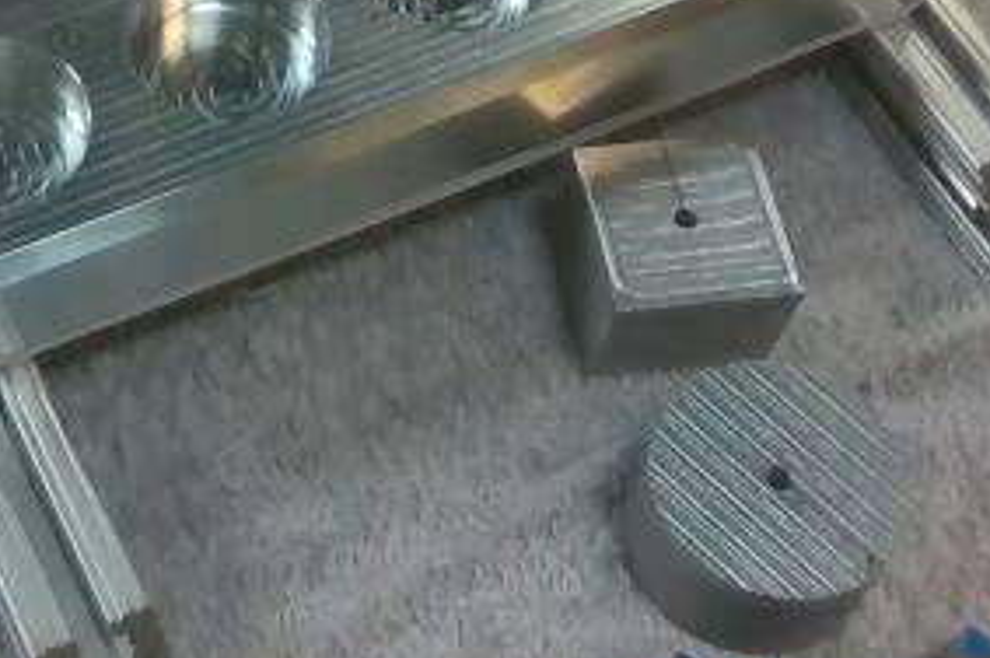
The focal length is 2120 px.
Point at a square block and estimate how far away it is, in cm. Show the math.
Position in the image: (673, 250)
Edges: (557, 266), (786, 240)
Apparent size = √((786 − 557)² + (266 − 240)²) = 230 px
True size ≈ 4.5 cm
Depth = focal length × true size / apparent size = 2120 × 4.5 / 230 = 41.5 cm
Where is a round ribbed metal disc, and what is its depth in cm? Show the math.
Position in the image: (767, 502)
Edges: (699, 635), (824, 385)
Apparent size = √((824 − 699)² + (635 − 385)²) = 280 px
True size ≈ 5.2 cm
Depth = focal length × true size / apparent size = 2120 × 5.2 / 280 = 39.4 cm
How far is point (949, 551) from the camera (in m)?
0.413
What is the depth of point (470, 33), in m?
0.408
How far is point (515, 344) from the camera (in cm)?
43.3
